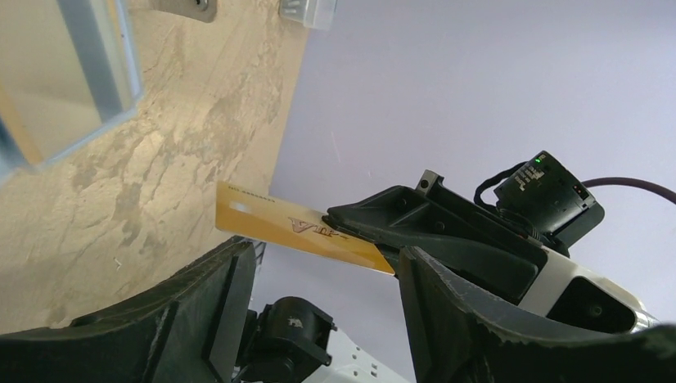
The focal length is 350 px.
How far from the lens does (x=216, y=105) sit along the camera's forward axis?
0.33 meters

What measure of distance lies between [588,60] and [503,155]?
0.22 metres

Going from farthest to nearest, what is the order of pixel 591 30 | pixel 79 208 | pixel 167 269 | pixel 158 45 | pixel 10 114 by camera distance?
pixel 591 30 → pixel 167 269 → pixel 158 45 → pixel 79 208 → pixel 10 114

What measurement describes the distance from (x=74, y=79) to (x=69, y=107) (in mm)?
12

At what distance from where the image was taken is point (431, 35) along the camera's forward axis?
63.6cm

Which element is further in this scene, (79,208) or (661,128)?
(661,128)

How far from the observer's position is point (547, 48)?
2.041ft

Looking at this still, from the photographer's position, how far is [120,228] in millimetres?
233

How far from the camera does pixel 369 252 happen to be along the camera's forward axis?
0.18 m

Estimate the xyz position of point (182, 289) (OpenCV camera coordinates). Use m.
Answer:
(-0.040, 0.025, 0.090)

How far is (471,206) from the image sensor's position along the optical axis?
0.763ft

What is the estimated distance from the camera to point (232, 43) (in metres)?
0.32

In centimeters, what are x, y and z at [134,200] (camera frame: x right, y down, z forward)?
(-13.9, 0.6, 24.1)

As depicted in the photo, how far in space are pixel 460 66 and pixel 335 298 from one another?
498 millimetres

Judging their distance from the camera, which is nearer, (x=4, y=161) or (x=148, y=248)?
(x=4, y=161)

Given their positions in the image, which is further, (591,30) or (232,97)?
(591,30)

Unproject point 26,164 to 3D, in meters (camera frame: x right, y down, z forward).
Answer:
(-0.122, -0.011, 0.139)

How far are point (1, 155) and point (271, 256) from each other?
592mm

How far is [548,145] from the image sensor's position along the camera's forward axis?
0.64 meters

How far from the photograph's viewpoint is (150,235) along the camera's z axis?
273mm

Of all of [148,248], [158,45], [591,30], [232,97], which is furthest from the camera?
[591,30]

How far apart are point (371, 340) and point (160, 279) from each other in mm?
502

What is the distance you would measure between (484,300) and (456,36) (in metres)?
0.65
